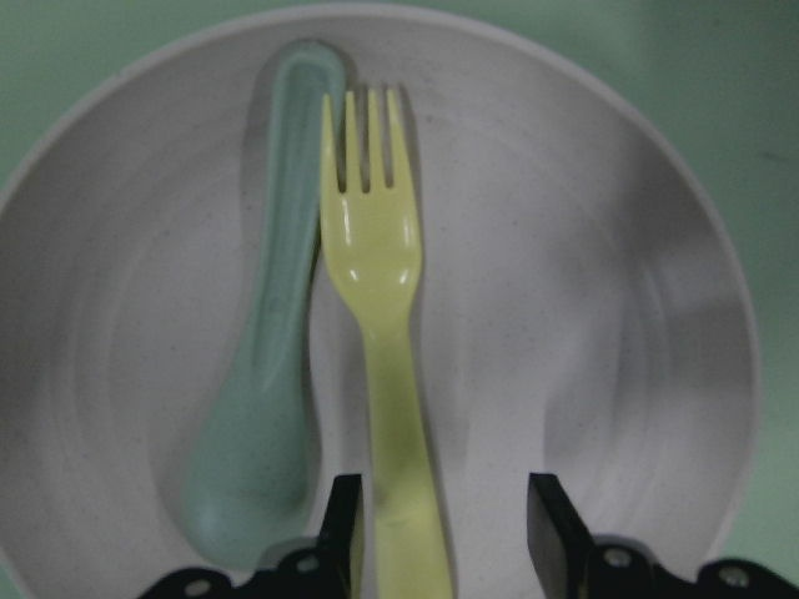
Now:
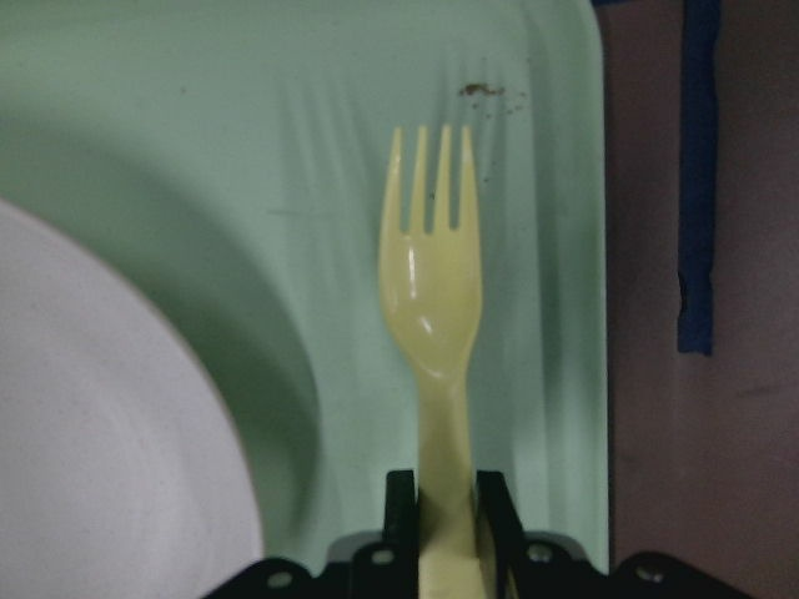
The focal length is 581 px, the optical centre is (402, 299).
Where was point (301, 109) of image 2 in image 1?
out of view
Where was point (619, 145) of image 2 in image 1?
out of view
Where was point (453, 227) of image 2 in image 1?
moved
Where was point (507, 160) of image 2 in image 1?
out of view
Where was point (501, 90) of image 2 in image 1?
out of view
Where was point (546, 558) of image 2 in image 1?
on the gripper
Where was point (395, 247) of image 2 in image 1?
moved
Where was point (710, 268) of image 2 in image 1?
out of view
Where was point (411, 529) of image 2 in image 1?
on the gripper
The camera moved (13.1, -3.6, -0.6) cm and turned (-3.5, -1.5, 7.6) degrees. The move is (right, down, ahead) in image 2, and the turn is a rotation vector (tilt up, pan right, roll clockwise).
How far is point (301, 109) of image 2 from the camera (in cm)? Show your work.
In image 1: out of view, so can't triangulate
Depth by eye ≈ 15.1 cm
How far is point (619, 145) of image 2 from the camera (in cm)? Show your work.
In image 1: out of view, so can't triangulate
Depth by eye ≈ 15.7 cm
